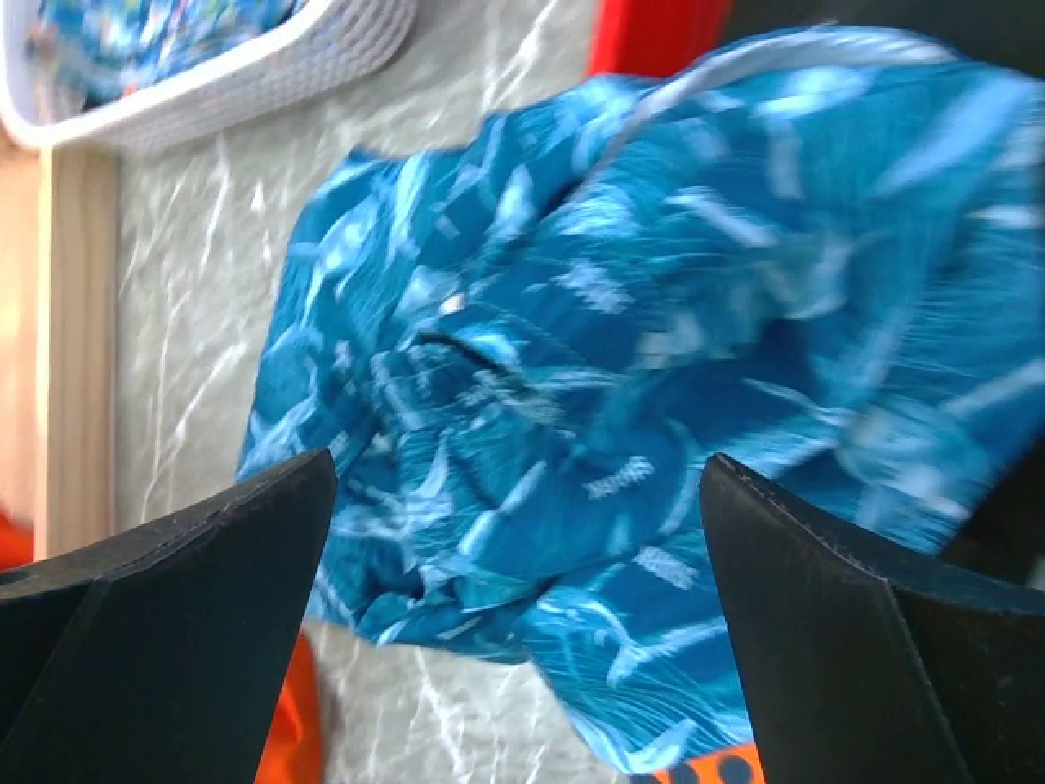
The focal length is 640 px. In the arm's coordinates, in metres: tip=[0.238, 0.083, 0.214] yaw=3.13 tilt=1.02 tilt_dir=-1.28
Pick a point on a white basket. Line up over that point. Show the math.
White basket: at (335, 41)
Going straight down, the gripper lands at: (639, 457)
Offset right in the image ≈ -0.197 m
Offset up in the image ≈ 0.242 m
Image right, in the arm's axes = (cos(yaw), sin(yaw)) = (cos(3.13), sin(3.13)) = (-1.000, 0.012)
Image up, in the arm's axes = (-sin(yaw), cos(yaw)) = (-0.012, -1.000)
Move = offset right × image right + offset up × image up = -0.197 × (-1.000, 0.012) + 0.242 × (-0.012, -1.000) = (0.194, -0.244) m
Goal = tip + move = (0.238, 0.083) + (0.194, -0.244) = (0.432, -0.161) m
Length of the move = √(0.194² + (-0.244)²) = 0.312 m
Lined up already (within 0.02 m)? 0.312 ≥ 0.02, so no
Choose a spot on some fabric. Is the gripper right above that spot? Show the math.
Fabric: at (763, 257)
Going straight down, the gripper lands at: (639, 457)
Offset right in the image ≈ 0.051 m
Offset up in the image ≈ 0.056 m
Image right, in the arm's axes = (cos(yaw), sin(yaw)) = (cos(3.13), sin(3.13)) = (-1.000, 0.012)
Image up, in the arm's axes = (-sin(yaw), cos(yaw)) = (-0.012, -1.000)
Move = offset right × image right + offset up × image up = 0.051 × (-1.000, 0.012) + 0.056 × (-0.012, -1.000) = (-0.052, -0.055) m
Goal = tip + move = (0.238, 0.083) + (-0.052, -0.055) = (0.186, 0.028) m
Length of the move = √((-0.052)² + (-0.055)²) = 0.076 m
Lined up (within 0.02 m)? 0.076 ≥ 0.02, so no
